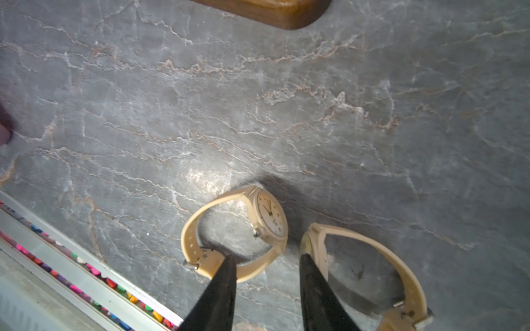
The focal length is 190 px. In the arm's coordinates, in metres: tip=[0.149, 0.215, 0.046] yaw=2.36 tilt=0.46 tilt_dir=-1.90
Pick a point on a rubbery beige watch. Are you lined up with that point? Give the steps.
Rubbery beige watch: pixel (267, 218)
Going straight down, the gripper lands at: (272, 251)
Gap right in the image: about -0.003 m
Gap up in the image: about 0.019 m
Image right, in the arm's axes = (cos(yaw), sin(yaw)) = (cos(2.36), sin(2.36)) = (-0.710, 0.704)
Image up, in the arm's axes = (-sin(yaw), cos(yaw)) = (-0.704, -0.710)
Move = gap right * image right + gap up * image up = -0.003 * (-0.710, 0.704) + 0.019 * (-0.704, -0.710) = (-0.011, -0.016) m
New position = tip + move = (0.149, 0.215) + (-0.011, -0.016) = (0.138, 0.199) m
Distance to move = sqrt((-0.011)^2 + (-0.016)^2) = 0.019 m
Lined up (within 0.02 m)? 0.019 < 0.02, so yes
